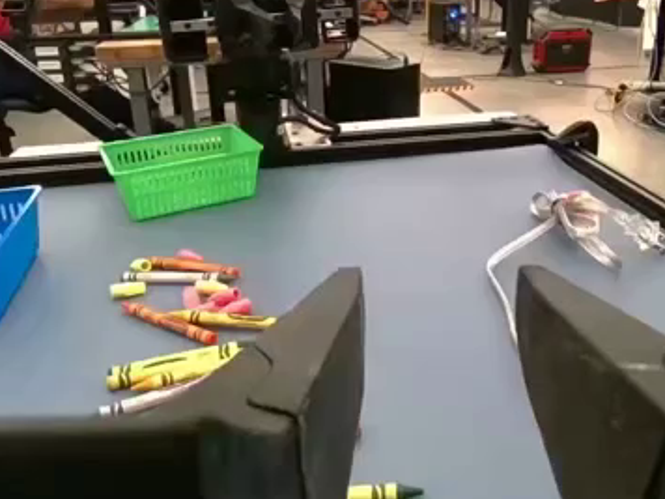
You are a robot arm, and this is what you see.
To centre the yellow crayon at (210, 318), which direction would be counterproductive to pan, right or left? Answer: right
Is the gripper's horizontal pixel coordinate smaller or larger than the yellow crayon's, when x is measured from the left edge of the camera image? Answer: larger
